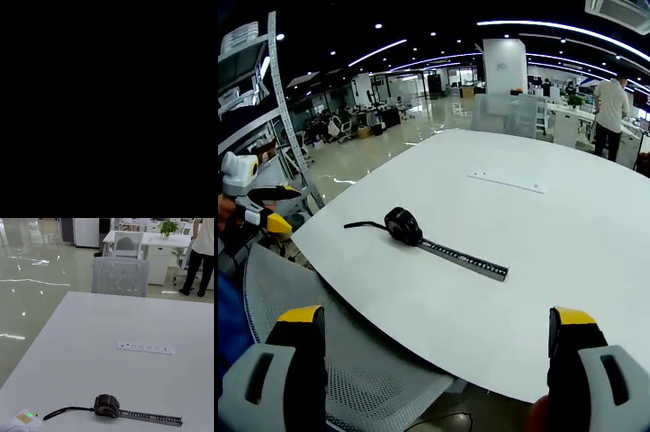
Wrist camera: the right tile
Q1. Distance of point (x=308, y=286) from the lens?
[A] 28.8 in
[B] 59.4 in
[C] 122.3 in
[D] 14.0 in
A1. D

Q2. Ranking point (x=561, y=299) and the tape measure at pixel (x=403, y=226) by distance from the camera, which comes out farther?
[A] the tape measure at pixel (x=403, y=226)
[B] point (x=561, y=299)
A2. A

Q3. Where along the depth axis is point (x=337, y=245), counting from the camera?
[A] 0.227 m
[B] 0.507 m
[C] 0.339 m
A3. B

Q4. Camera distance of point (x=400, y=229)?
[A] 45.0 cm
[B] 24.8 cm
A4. A

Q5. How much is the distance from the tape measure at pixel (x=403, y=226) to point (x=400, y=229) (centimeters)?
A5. 1.4 cm

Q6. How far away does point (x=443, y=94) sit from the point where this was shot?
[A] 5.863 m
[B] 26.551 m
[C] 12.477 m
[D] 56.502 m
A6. A

